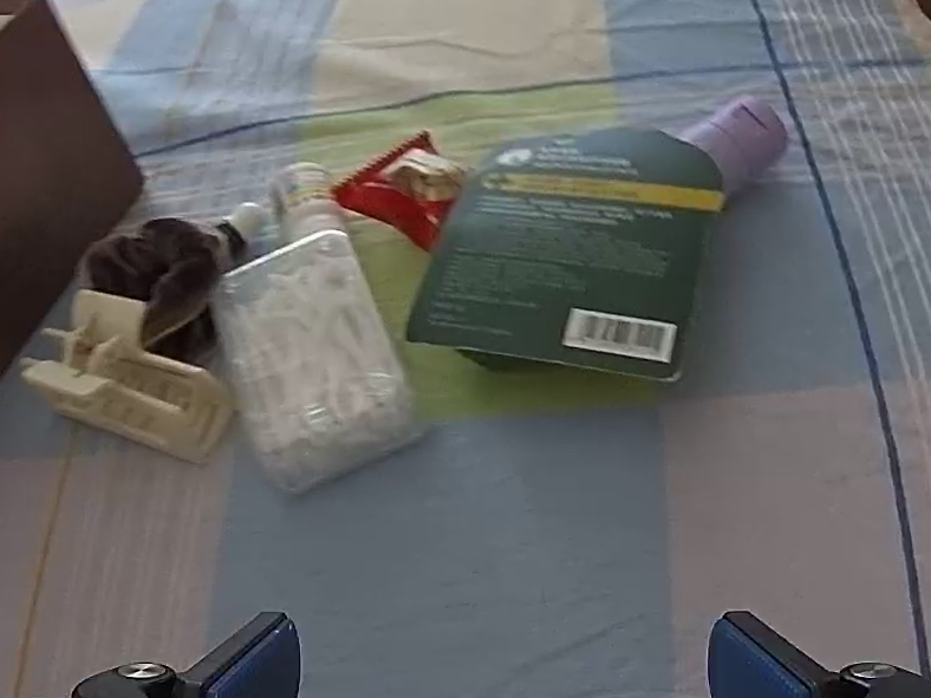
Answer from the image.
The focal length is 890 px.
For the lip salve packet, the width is 90 mm.
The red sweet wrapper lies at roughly 333 mm from the camera.
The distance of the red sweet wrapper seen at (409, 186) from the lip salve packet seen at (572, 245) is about 78 mm.
